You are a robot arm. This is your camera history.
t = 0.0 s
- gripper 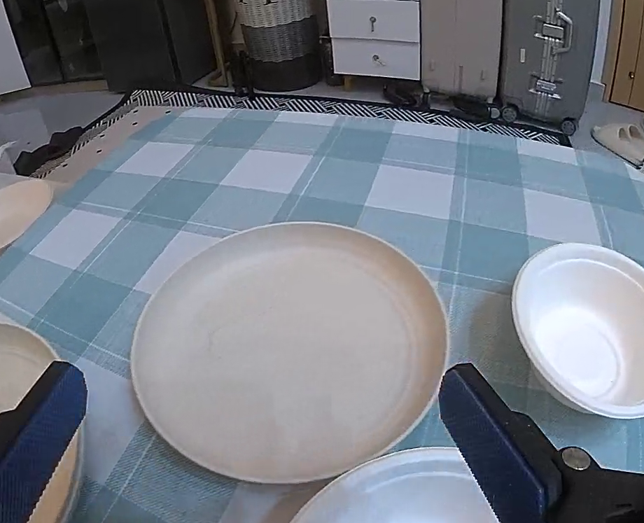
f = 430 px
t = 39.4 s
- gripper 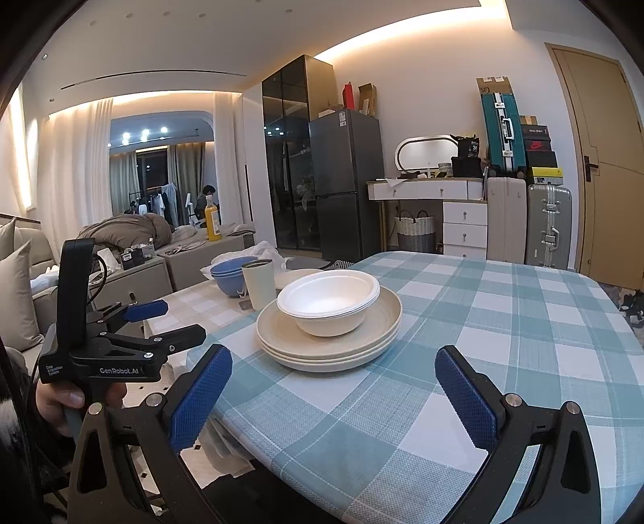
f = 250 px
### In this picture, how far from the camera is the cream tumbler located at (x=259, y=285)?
65 centimeters

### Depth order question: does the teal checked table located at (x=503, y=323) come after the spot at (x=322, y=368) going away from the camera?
yes

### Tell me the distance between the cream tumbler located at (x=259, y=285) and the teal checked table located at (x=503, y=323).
58 centimeters

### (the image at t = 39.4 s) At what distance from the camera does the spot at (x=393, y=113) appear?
218 centimeters

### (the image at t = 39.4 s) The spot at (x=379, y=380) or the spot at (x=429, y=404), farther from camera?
the spot at (x=379, y=380)

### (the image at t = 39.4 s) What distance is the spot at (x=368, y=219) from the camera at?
233 centimeters

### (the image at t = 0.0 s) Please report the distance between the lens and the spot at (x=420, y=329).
29 centimeters

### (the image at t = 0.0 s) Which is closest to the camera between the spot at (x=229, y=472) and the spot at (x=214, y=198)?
the spot at (x=229, y=472)

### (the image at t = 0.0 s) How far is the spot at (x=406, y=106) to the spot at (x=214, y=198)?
145 centimeters

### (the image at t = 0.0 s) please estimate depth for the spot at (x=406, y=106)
168 centimeters

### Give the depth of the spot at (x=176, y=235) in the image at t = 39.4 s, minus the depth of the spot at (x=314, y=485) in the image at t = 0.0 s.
183 centimeters

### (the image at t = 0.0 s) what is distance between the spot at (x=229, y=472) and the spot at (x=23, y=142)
241 centimeters

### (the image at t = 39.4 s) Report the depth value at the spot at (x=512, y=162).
131 centimeters

